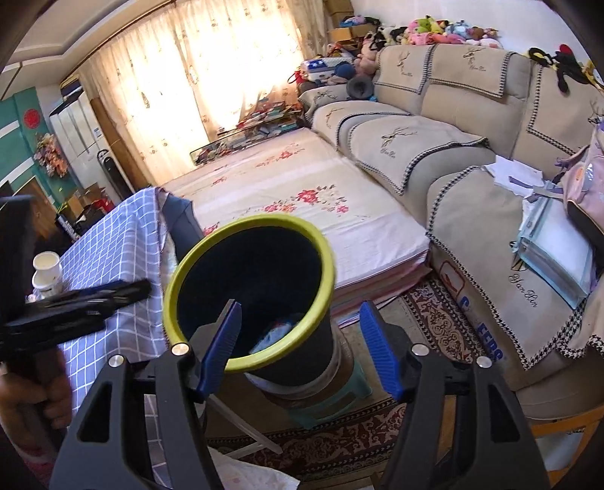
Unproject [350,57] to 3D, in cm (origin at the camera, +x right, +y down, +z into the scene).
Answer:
(47.8, -180.6, 163.4)

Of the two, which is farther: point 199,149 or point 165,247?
point 199,149

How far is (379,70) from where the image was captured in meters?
1.467

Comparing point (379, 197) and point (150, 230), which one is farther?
point (379, 197)

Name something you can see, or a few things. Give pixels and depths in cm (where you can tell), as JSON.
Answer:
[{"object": "beige sofa", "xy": [453, 143], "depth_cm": 73.7}, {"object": "green stool", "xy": [340, 405], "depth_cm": 57.6}, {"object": "patterned rug", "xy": [434, 320], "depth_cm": 76.6}, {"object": "floral mattress", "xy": [302, 211]}]

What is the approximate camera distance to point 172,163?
2397 millimetres

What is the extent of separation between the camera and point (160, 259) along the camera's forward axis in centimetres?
35.8

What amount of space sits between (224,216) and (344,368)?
109.7 cm

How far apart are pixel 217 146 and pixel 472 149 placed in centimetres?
237.4

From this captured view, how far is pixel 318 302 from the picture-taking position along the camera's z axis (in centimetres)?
21.8

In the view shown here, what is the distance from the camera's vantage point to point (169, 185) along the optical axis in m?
2.235

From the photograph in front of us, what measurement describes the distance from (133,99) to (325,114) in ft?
7.381

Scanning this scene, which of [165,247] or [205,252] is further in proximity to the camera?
[165,247]

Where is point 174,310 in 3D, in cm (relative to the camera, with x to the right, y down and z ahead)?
(-16.4, 8.3, 26.4)

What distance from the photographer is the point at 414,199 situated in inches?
31.72

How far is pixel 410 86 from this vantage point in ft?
3.914

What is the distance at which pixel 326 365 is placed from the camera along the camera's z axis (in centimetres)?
38.5

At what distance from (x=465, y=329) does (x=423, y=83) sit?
4.750 ft
